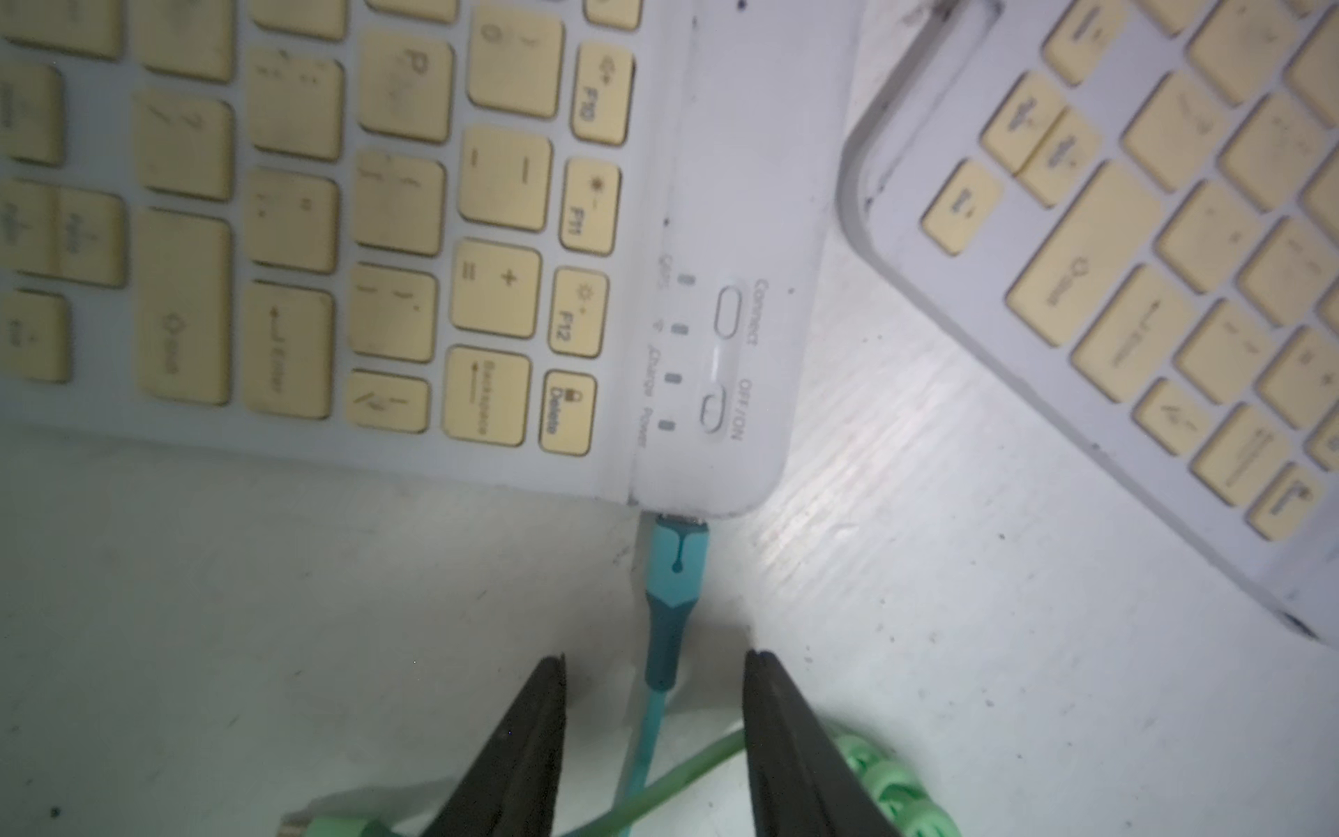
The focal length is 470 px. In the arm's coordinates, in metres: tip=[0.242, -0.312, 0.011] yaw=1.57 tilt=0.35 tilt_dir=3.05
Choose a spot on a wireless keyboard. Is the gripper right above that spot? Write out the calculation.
Wireless keyboard: at (420, 236)
Where the gripper would land: (662, 678)
Gap right in the image ~ -0.040 m
Gap up in the image ~ 0.080 m
Image right, in the arm's axes = (cos(yaw), sin(yaw)) = (cos(1.57), sin(1.57)) = (0.001, 1.000)
Image up, in the arm's axes = (-sin(yaw), cos(yaw)) = (-1.000, 0.001)
Move = gap right * image right + gap up * image up = -0.040 * (0.001, 1.000) + 0.080 * (-1.000, 0.001) = (-0.080, -0.040) m
Target = tip + move = (0.242, -0.312) + (-0.080, -0.040) = (0.162, -0.352) m
Distance to move = sqrt((-0.080)**2 + (-0.040)**2) = 0.089 m
Lined up (within 0.02 m)? 0.089 >= 0.02, so no
